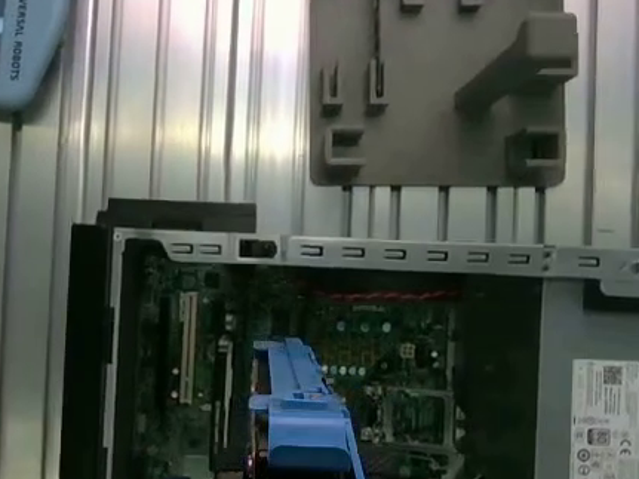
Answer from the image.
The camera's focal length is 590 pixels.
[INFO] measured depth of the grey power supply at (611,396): 33.9cm
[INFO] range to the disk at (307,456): 12.6cm
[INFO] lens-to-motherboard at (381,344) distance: 47.0cm
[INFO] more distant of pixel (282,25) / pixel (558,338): Pixel (282,25)
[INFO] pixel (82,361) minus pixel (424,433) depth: -16.8cm
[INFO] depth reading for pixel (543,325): 33.8cm
